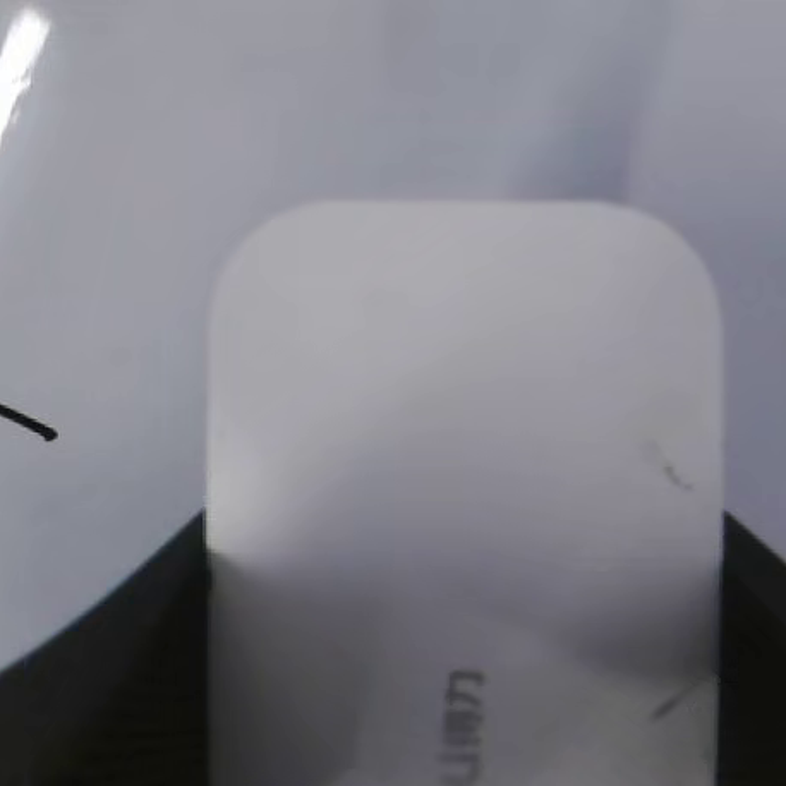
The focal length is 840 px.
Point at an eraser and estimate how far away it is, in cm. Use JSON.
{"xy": [464, 517], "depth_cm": 9.8}
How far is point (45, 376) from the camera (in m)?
0.18
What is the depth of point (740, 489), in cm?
17.6
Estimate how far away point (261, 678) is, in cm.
9.9
